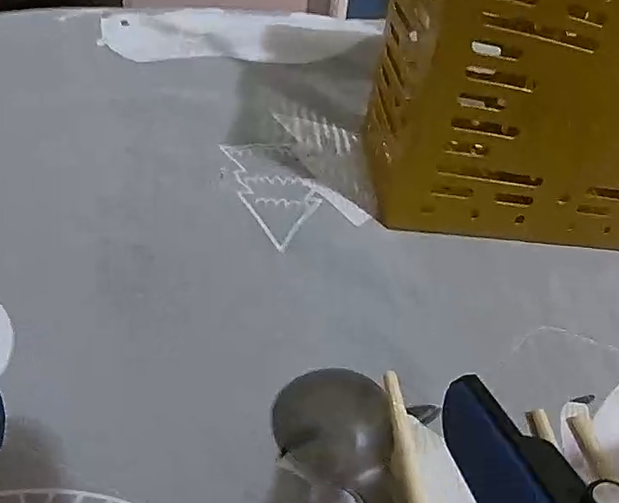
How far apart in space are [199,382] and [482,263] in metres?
0.126

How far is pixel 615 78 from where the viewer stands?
0.573ft

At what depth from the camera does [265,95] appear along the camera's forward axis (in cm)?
27.4

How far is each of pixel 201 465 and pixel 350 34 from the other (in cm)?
27.9

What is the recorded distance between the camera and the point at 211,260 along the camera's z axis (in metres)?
0.194

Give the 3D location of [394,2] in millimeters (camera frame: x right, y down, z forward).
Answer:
(41, -109, 219)

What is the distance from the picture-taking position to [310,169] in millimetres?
238

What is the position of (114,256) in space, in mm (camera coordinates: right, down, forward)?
(-71, 2, 188)

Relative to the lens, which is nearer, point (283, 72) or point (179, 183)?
point (179, 183)

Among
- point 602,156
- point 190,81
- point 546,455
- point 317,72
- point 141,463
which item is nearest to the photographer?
point 546,455

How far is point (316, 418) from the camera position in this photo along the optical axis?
0.159 metres

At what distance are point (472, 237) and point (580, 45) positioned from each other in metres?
0.095

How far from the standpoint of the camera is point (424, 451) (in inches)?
6.19

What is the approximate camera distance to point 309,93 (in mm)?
282

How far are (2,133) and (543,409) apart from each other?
0.263m

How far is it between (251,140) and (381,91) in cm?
6.5

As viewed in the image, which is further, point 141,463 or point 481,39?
point 481,39

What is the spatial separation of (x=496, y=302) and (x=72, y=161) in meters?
0.188

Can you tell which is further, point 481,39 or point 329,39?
point 329,39

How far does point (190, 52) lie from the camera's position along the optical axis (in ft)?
0.955

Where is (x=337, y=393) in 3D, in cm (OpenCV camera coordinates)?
(1.0, 4.5, 16.6)

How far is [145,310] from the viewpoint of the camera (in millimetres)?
175

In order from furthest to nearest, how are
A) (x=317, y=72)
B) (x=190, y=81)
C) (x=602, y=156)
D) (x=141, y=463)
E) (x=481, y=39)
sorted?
(x=317, y=72) → (x=190, y=81) → (x=602, y=156) → (x=481, y=39) → (x=141, y=463)
